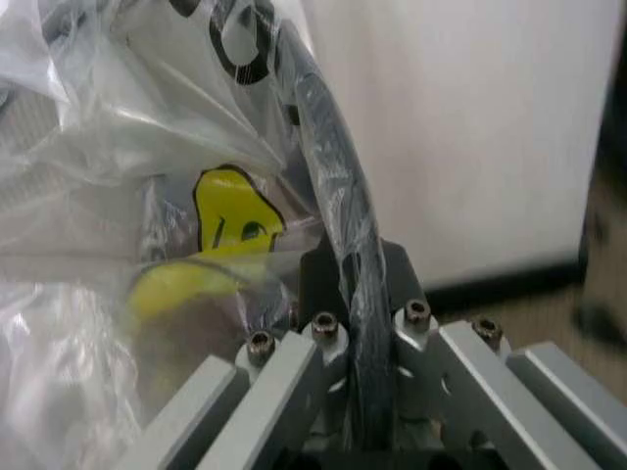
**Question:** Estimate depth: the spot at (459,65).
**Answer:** It's 371 mm away.

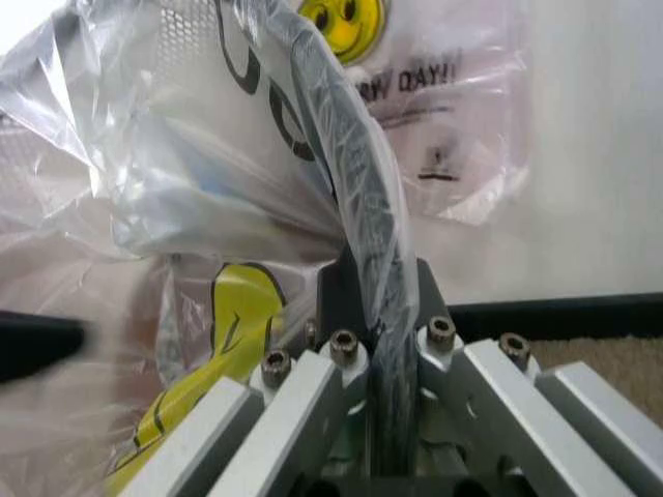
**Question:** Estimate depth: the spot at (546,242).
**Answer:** It's 392 mm away.

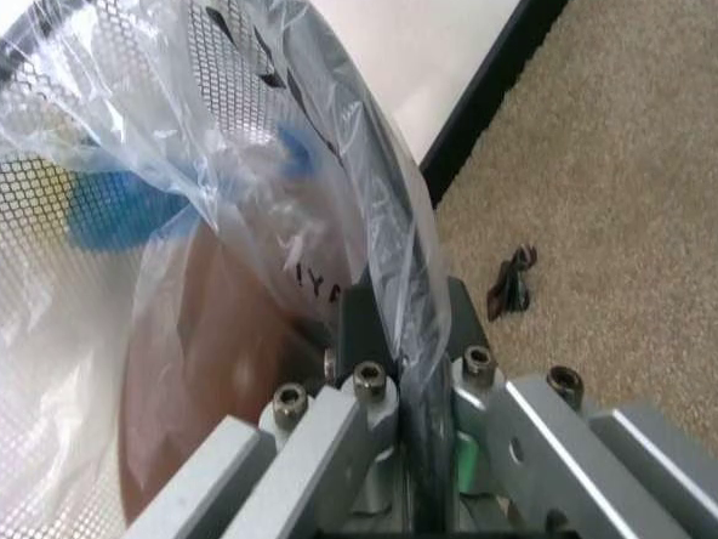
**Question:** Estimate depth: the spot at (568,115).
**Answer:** It's 397 mm away.

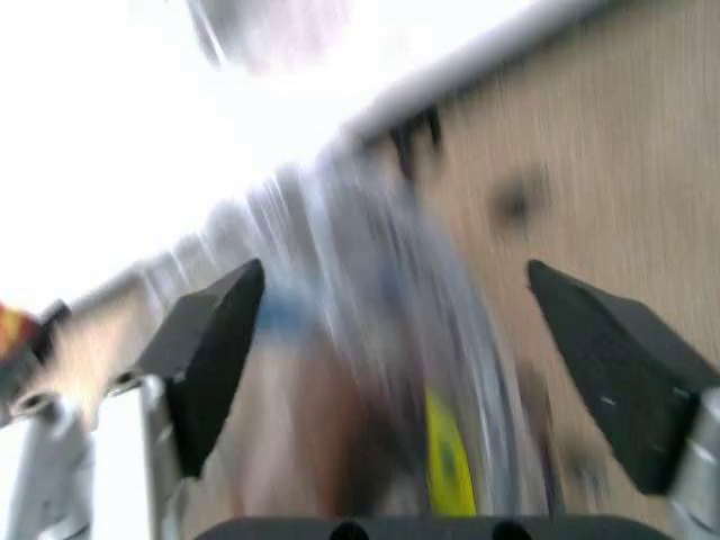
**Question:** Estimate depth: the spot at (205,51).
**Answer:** It's 420 mm away.

